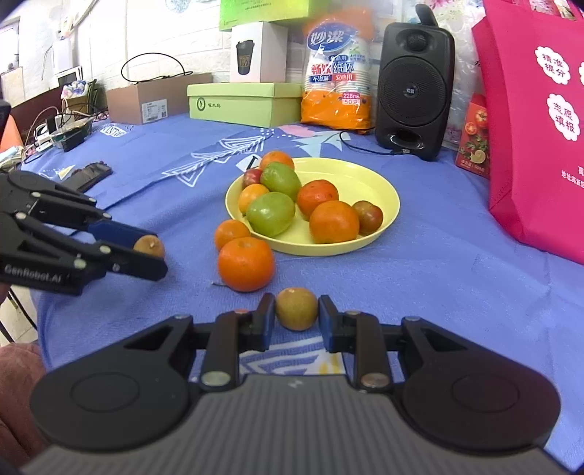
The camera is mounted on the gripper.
> How much distance separates the camera from the yellow plate near [380, 183]? I need it in m.
0.309 metres or so.
> hey which is further back, the spot at pixel [97, 95] or the spot at pixel [271, 70]
The spot at pixel [97, 95], I'd say.
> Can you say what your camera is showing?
It shows a black gripper holding a small round fruit above a blue tablecloth, with a plate of fruit just beyond it.
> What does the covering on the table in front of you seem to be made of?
It seems to be made of fabric.
> How far does the spot at pixel [271, 70] sit from the yellow plate near [380, 183]? I need it in m.
About 0.440 metres.
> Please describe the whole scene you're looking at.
A table covered with a blue patterned cloth holds a yellow plate of green and orange fruit, with more orange fruit beside it. Black jaws grip a small round fruit in the foreground, and another black gripper on the left holds a similar one. Boxes, a black speaker, an orange and white package and a bright pink bag stand towards the back and right.
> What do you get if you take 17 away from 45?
Taking 17 away from 45 leaves 28.
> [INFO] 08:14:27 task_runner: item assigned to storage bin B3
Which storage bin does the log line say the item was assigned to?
The item was assigned to storage bin B3.
